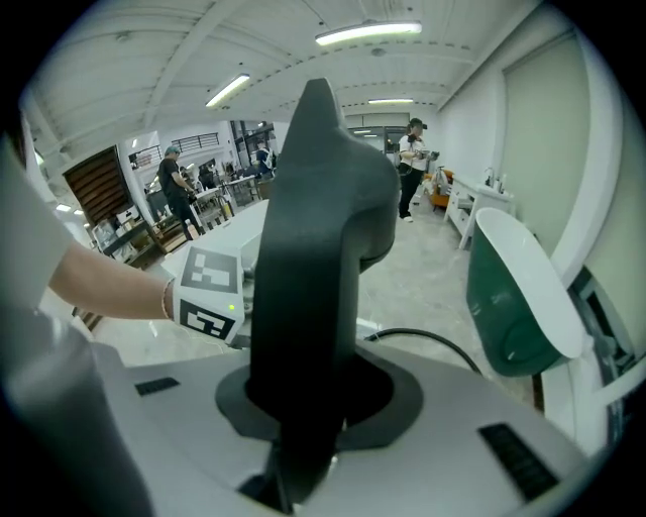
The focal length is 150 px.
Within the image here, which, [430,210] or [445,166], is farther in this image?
[445,166]

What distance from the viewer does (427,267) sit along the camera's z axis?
1389 millimetres

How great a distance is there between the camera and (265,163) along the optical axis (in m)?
3.14

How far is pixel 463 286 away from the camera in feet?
3.69

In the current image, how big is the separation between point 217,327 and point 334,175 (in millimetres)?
168

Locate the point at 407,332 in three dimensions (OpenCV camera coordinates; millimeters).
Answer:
(562, 490, 905)

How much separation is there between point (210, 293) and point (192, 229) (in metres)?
1.52

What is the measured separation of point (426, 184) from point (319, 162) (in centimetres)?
401.8

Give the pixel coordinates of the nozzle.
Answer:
(312,253)

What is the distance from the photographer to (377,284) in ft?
4.29

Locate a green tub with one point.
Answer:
(515, 303)

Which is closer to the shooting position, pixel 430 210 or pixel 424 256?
pixel 424 256

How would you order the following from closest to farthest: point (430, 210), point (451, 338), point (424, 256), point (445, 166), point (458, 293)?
point (451, 338) → point (458, 293) → point (424, 256) → point (430, 210) → point (445, 166)

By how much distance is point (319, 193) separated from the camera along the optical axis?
60 mm

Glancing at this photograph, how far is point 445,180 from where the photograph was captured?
228.5cm

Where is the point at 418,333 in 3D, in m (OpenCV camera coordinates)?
(0.640, 0.499, 0.884)

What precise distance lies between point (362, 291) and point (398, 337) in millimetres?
475

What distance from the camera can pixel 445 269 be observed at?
133.2cm

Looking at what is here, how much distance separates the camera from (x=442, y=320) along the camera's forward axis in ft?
3.07
